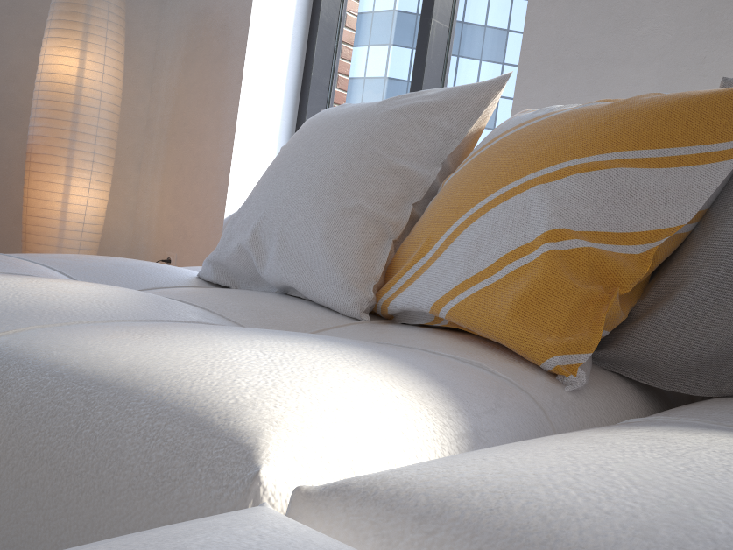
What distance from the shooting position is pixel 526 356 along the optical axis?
87 cm

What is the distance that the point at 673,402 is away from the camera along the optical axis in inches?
39.6

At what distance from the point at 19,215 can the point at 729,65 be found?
3.05 m

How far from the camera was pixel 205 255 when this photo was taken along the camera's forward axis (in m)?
3.34

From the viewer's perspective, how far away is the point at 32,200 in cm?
316

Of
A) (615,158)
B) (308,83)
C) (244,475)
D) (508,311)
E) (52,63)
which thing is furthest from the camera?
(308,83)

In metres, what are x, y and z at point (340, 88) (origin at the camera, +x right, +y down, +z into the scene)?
(-0.12, -0.85, 3.53)

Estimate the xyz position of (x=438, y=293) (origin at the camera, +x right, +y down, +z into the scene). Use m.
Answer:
(0.09, 0.02, 1.02)

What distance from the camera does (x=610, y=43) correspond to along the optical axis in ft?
7.34

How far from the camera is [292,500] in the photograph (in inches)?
16.6

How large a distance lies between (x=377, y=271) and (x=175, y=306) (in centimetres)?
33

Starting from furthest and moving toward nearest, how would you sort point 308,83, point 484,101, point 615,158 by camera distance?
point 308,83 > point 484,101 > point 615,158

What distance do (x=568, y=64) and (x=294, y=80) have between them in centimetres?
150

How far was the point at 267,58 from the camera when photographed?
3338mm

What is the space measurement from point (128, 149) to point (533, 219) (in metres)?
3.06

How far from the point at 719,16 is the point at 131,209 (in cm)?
264

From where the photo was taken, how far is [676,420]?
0.67 meters

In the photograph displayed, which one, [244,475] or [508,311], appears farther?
[508,311]

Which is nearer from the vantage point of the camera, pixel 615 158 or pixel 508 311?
pixel 508 311

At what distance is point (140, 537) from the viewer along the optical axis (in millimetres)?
280

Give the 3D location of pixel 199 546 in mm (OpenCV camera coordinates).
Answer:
(-58, 93, 266)

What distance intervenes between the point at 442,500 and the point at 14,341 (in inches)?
18.6
